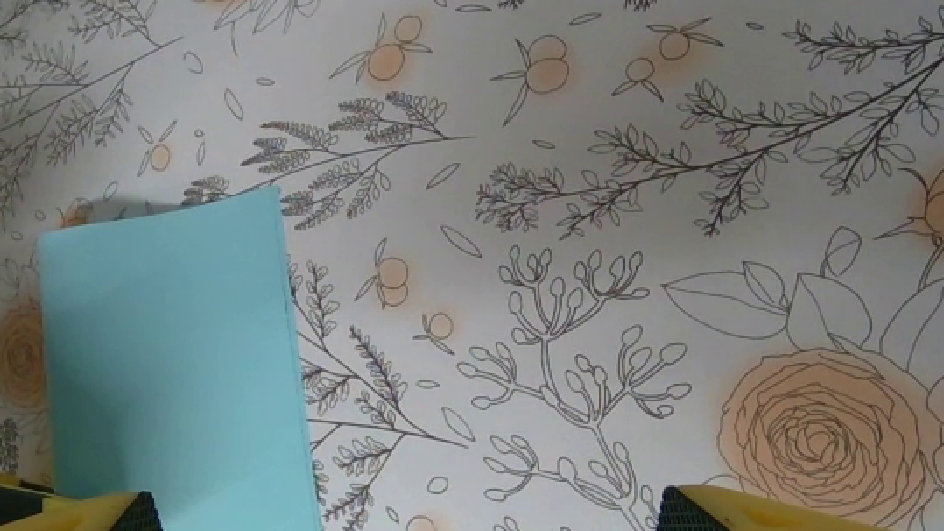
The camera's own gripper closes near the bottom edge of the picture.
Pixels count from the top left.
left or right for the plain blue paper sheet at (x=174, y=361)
The answer is left.

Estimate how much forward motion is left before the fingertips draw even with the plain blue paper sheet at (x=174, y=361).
Close to 12.1 centimeters.

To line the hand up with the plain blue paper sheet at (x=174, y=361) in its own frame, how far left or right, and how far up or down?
You'd move 7.6 centimeters left and 5.4 centimeters down.

